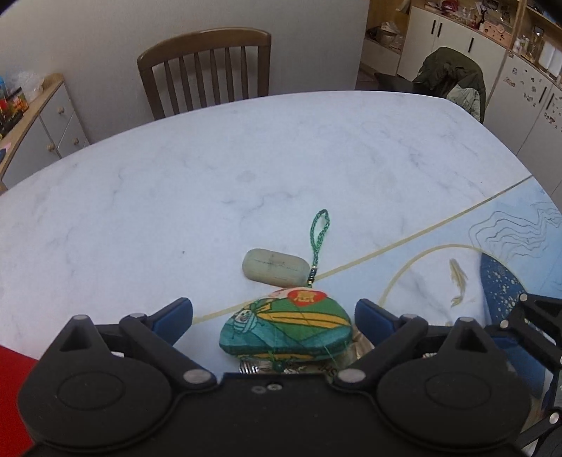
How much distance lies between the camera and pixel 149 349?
2.67 inches

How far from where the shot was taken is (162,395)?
0.048 m

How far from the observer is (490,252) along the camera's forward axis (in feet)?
0.742

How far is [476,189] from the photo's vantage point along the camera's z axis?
28.2 cm

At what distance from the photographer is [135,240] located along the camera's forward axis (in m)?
0.225

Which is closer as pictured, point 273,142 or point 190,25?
point 273,142

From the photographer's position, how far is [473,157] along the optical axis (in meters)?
0.327

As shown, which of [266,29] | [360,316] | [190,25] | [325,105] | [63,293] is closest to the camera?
[360,316]

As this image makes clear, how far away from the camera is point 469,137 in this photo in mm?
363

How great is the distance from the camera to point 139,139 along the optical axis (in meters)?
0.314

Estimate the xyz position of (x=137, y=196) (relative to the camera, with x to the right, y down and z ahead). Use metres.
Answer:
(-0.150, -0.047, 0.255)

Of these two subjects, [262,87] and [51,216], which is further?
[262,87]

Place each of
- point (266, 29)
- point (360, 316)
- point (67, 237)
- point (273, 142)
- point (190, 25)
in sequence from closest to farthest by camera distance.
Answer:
point (360, 316), point (67, 237), point (273, 142), point (190, 25), point (266, 29)

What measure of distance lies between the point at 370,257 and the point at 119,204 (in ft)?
0.859

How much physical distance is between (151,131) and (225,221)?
207 millimetres

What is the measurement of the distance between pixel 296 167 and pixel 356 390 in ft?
0.842

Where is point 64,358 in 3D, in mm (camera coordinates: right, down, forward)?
(-60, 33, 50)

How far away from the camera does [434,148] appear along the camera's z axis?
325 mm

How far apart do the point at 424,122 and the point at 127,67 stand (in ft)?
3.080

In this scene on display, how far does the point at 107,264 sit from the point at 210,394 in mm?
213

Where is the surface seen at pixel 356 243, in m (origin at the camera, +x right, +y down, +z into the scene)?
(0.073, 0.003, 0.230)

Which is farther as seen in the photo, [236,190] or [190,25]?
[190,25]

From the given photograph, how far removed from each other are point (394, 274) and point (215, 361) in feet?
0.538
